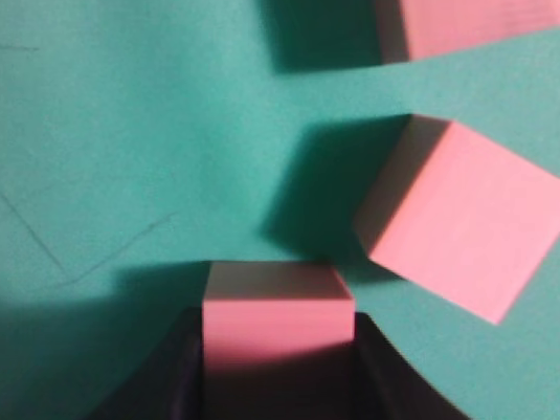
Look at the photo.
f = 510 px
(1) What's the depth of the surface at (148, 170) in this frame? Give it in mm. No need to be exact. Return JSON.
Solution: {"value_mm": 126}
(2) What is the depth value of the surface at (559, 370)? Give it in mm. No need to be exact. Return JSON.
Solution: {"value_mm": 138}
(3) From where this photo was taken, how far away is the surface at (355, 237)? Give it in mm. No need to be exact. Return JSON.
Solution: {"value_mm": 130}
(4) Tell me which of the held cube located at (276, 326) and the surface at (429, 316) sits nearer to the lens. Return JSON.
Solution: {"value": "held cube located at (276, 326)"}
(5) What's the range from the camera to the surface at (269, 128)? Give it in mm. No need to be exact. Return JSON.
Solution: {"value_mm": 123}
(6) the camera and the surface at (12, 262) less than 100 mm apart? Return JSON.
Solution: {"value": false}
